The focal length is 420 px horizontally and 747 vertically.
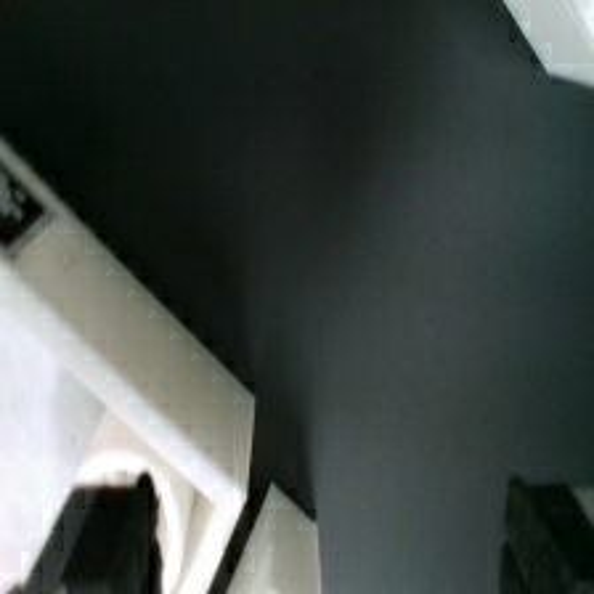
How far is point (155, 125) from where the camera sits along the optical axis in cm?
12.7

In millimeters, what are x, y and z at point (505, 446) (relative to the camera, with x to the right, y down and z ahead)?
(76, 32, 156)

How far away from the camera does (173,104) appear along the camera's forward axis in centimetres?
12.6

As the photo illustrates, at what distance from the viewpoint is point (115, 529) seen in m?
0.071

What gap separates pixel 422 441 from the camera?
154 millimetres

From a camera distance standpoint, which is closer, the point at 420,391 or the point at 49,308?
the point at 49,308

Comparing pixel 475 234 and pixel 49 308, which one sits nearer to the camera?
pixel 49 308

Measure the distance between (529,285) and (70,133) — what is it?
15.1 cm

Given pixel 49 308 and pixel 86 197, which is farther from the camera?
pixel 86 197

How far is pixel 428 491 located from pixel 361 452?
0.028 meters

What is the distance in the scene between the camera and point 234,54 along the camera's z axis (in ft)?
0.408

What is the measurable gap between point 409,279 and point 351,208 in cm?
2.5

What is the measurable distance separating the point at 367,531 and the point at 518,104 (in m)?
0.099

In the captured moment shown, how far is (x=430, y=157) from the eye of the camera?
0.133m

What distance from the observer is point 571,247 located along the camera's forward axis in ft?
0.467

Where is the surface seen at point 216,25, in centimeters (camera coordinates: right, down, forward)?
(-2.5, -4.4, 12.2)

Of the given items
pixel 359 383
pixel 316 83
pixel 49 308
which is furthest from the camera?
pixel 359 383

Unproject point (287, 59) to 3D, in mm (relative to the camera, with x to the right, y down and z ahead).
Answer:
(-4, -39, 125)

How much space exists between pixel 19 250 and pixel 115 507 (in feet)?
0.185

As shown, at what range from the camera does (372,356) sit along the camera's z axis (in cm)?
14.6

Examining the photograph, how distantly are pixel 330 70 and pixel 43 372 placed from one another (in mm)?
109

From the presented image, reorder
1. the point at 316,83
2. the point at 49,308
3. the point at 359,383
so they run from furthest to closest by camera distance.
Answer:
the point at 359,383 > the point at 316,83 > the point at 49,308

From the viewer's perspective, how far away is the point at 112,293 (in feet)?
0.406
